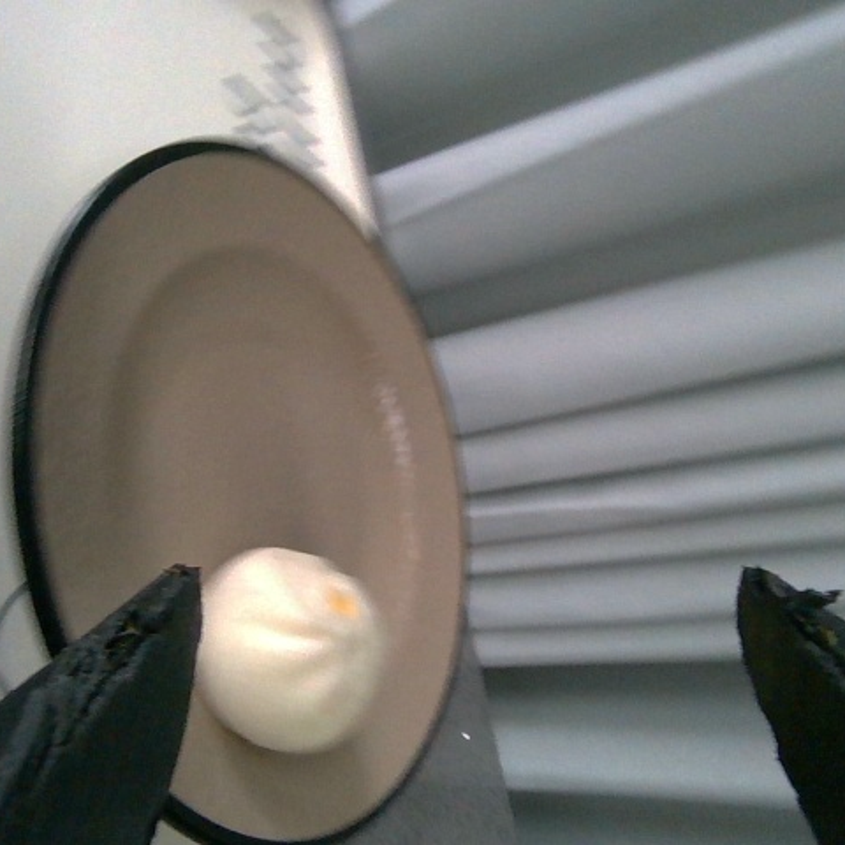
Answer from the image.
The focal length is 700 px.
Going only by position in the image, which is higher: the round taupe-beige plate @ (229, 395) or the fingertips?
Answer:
the round taupe-beige plate @ (229, 395)
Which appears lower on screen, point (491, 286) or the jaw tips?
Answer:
the jaw tips
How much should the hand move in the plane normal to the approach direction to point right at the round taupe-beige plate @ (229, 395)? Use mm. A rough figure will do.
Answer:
left: 71, then down: 47
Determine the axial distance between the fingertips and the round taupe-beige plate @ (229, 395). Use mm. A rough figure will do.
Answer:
153
